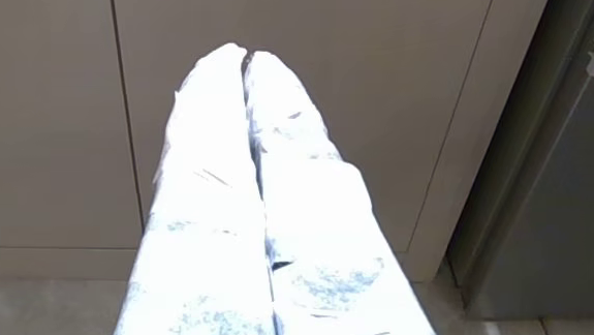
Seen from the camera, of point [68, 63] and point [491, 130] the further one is point [491, 130].
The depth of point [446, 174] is 1080 mm.
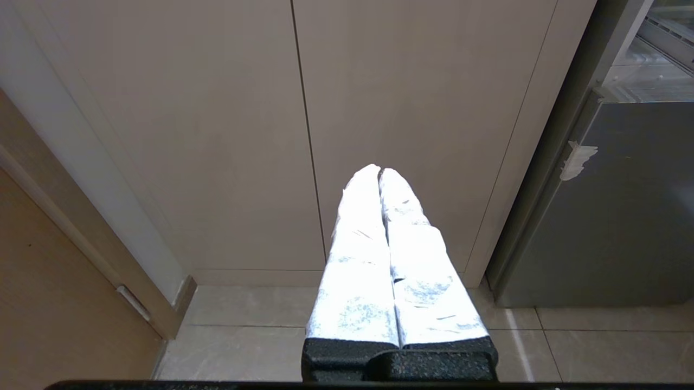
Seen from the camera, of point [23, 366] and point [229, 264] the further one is point [229, 264].
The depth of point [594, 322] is 1120 mm.
